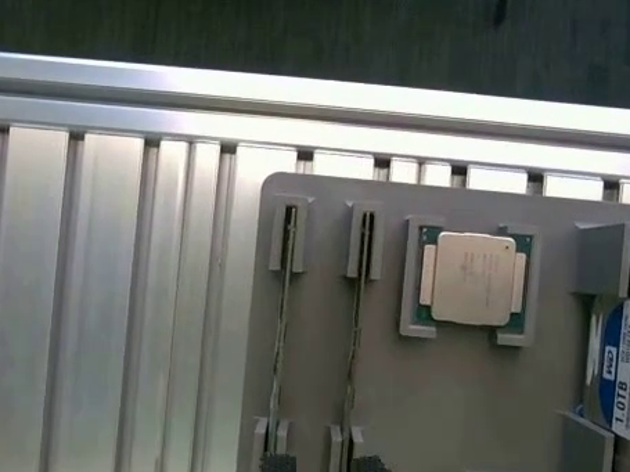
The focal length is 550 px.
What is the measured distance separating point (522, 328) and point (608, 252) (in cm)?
5.1

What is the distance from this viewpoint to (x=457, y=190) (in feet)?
0.917

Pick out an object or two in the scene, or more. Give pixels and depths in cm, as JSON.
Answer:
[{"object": "grey tray", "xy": [452, 414], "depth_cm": 26.9}, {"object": "square silver processor", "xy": [475, 278], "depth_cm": 26.1}, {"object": "ram", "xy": [353, 334], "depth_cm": 26.5}, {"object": "ribbed metal table", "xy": [63, 345], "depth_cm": 27.5}]

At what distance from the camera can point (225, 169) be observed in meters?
0.287

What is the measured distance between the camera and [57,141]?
28.1 cm

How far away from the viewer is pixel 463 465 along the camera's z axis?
0.268 m

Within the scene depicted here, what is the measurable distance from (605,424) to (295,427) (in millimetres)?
143

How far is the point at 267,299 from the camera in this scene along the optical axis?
10.75 inches

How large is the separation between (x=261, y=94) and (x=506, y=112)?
127mm

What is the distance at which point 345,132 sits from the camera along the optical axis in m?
0.287

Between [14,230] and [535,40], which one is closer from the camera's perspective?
[14,230]

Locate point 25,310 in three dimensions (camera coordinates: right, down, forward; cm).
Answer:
(-15.0, 3.9, 27.5)

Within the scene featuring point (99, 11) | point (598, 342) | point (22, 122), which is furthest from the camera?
point (99, 11)

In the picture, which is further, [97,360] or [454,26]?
[454,26]

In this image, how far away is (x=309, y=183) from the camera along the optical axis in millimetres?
278

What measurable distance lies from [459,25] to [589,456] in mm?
1091

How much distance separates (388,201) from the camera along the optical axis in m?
0.277

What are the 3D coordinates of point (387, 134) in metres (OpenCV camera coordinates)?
(0.037, -0.052, 0.288)
